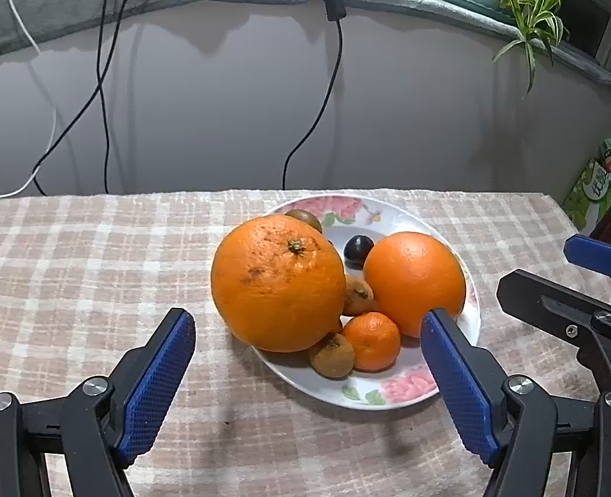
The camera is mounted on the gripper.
Q: is the big rough orange at <276, 282> closer than 9 inches to the camera
A. No
B. Yes
A: B
Q: Is the flowered white plate at <408, 393> less than 4 inches away from where the picture was taken?
A. Yes
B. No
A: B
Q: Compare the depth of the smoother orange at <414, 282> and the green packet at <601, 185>; which is closer to the camera?
A. the smoother orange
B. the green packet
A: A
Q: How far back from the lens is the point at <358, 60>?
A. 16 inches
B. 25 inches
C. 7 inches
D. 10 inches
A: A
Q: At what distance from the camera does the point at <446, 447> appear?
A. 4 inches
B. 8 inches
A: B
Q: Find the depth of the point at <323, 288>.
A. 14 inches
B. 31 inches
C. 7 inches
D. 64 inches
A: C
